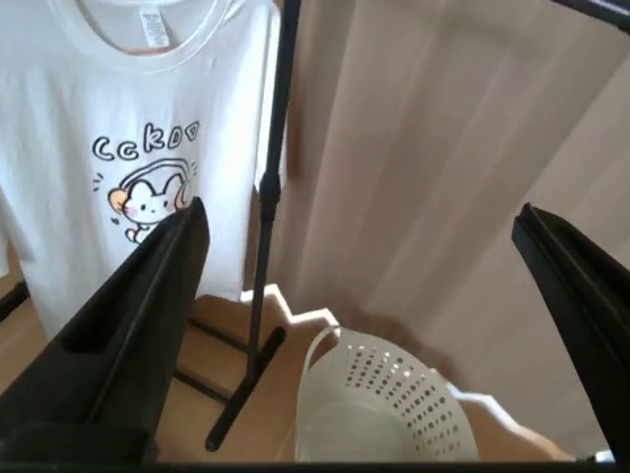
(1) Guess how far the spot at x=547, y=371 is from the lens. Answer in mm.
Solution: It's about 1029 millimetres away.
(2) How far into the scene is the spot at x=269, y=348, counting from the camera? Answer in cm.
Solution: The spot at x=269, y=348 sits about 127.9 centimetres away.
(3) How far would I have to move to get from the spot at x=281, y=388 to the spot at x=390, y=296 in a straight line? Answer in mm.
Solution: I get 414 millimetres.
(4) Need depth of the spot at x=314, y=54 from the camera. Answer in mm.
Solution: About 773 millimetres from the camera.
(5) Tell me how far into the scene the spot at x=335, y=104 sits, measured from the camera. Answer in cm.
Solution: It's roughly 82.6 centimetres from the lens.
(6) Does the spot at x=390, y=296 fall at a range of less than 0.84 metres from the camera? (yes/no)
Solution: no
